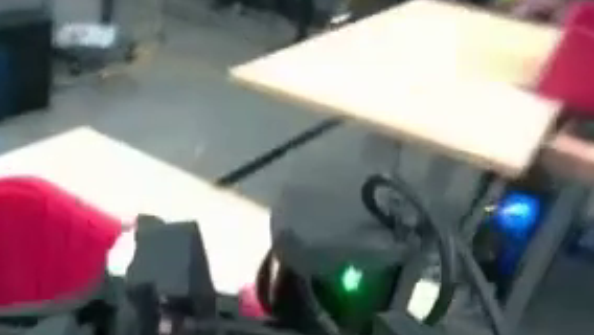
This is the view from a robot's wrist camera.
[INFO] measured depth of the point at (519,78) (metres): 2.22
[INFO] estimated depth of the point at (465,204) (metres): 3.18
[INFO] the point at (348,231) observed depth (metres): 0.34
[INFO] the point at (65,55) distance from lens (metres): 3.54
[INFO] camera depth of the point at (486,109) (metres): 1.86
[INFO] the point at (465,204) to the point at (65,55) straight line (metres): 2.14
